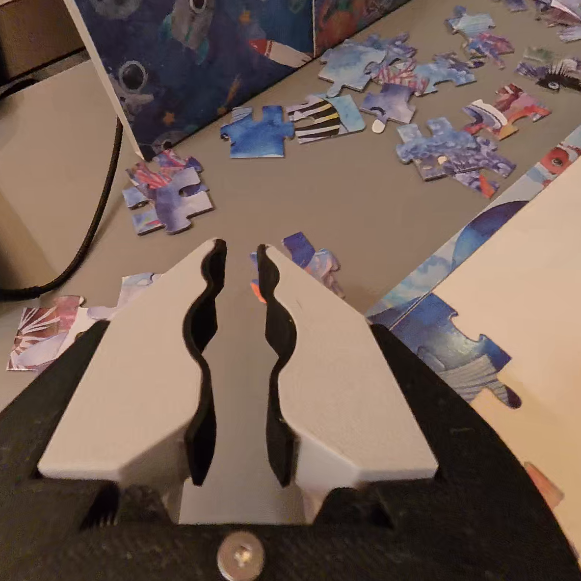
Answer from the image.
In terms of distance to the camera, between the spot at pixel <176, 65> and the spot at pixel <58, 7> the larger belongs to the spot at pixel <58, 7>.
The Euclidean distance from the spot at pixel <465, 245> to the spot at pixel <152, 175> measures 188 millimetres.
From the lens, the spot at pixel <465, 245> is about 230 millimetres away.
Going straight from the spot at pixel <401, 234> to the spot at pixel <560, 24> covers 239 millimetres.
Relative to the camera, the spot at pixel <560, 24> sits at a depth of 323 millimetres.
